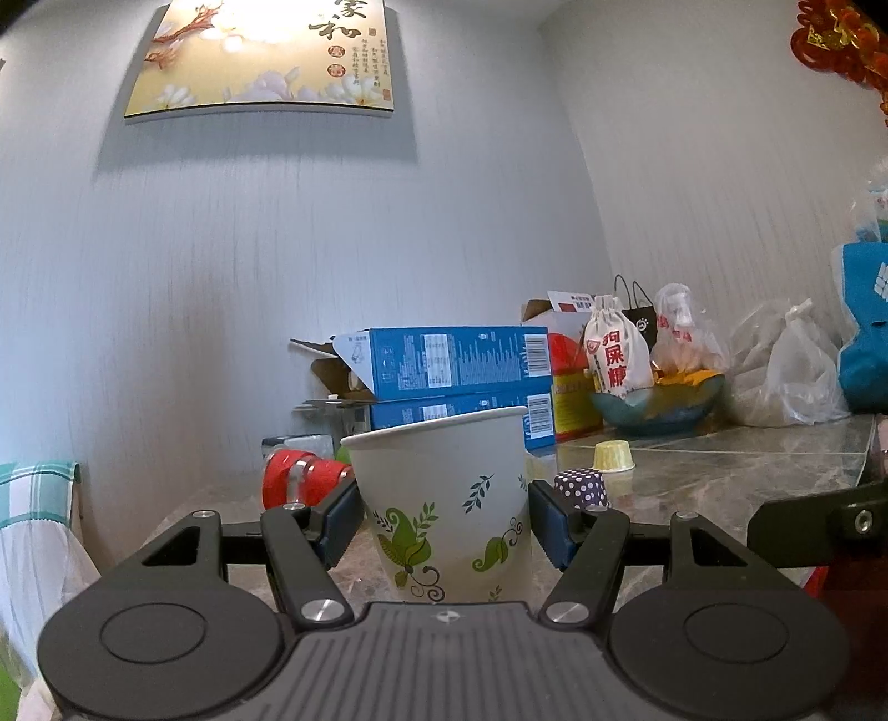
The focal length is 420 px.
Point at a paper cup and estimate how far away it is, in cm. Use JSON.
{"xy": [442, 486], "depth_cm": 11.6}
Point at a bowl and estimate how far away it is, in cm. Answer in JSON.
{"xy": [661, 409], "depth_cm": 54.4}
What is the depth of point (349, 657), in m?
0.048
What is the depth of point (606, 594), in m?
0.063
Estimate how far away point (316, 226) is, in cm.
77.8
